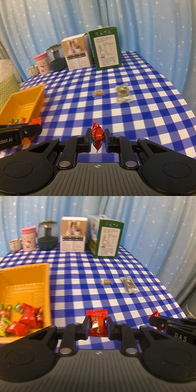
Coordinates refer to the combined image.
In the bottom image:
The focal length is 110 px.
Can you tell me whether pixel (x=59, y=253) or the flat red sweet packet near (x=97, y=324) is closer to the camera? flat red sweet packet near (x=97, y=324)
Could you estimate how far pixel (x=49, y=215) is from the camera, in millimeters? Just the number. 649
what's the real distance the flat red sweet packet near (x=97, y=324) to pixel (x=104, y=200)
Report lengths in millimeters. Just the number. 822
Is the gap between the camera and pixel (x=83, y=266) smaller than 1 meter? yes
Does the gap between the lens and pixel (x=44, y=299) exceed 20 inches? no
